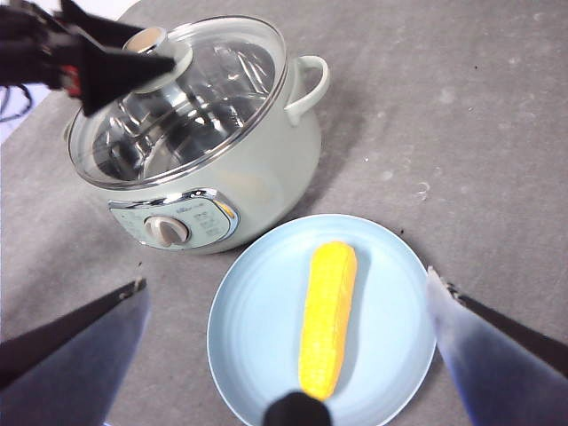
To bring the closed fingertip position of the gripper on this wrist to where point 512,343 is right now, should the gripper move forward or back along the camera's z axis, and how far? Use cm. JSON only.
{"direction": "back", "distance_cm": 4.2}

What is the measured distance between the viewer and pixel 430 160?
16.70 inches

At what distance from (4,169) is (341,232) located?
2.106 ft

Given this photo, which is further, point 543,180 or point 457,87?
point 457,87

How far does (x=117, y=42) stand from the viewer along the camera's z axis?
384 millimetres

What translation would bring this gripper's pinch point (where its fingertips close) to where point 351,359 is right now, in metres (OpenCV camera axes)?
(0.049, 0.096, 0.196)

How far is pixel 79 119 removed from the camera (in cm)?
43.1

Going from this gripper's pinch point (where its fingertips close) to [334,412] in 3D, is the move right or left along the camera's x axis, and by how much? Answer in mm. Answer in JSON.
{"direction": "right", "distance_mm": 33}

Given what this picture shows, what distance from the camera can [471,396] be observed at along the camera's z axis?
0.108 metres

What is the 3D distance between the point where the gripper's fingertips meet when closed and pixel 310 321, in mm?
200

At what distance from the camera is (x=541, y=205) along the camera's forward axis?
357 millimetres

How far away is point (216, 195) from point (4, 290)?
0.369 metres

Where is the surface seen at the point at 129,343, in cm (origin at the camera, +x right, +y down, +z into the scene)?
(-4.6, 3.8, 11.4)

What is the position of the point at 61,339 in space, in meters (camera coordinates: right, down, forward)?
(-0.050, 0.028, 0.088)

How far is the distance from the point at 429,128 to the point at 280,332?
27.6 cm

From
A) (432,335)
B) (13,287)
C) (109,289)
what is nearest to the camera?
(432,335)

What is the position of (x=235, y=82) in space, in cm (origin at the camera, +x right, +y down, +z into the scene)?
(-6.7, -15.5, 48.2)

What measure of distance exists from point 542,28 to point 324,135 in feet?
0.949

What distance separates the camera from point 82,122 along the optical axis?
1.414ft

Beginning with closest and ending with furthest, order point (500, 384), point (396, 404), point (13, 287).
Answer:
point (500, 384), point (396, 404), point (13, 287)

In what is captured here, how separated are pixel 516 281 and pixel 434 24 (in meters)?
0.386

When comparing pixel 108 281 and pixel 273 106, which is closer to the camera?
pixel 273 106

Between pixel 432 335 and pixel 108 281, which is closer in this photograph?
pixel 432 335

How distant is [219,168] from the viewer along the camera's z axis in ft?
1.110

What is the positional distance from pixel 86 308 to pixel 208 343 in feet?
0.879

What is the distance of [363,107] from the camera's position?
1.653ft

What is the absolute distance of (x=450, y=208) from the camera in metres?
0.385
